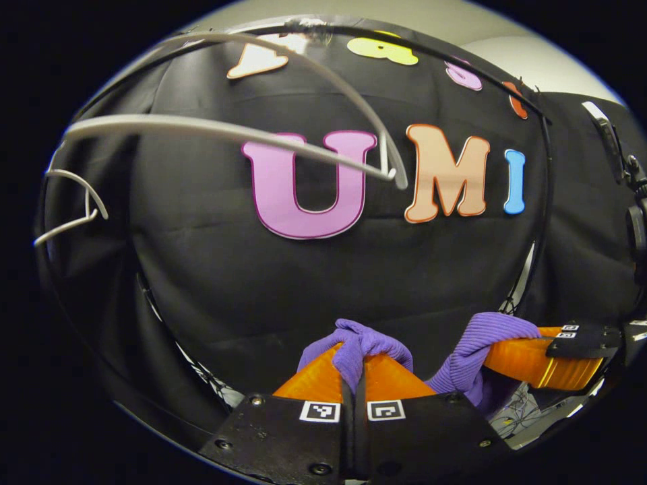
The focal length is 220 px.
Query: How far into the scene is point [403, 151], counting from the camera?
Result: 450 millimetres
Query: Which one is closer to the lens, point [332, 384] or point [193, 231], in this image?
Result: Point [332, 384]
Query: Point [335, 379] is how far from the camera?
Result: 87 millimetres
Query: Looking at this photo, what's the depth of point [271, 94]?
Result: 386 millimetres
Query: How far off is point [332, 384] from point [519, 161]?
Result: 886 millimetres
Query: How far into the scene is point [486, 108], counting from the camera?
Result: 424 millimetres
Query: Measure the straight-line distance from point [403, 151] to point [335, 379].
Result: 522 millimetres
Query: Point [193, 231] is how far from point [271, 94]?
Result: 407 millimetres
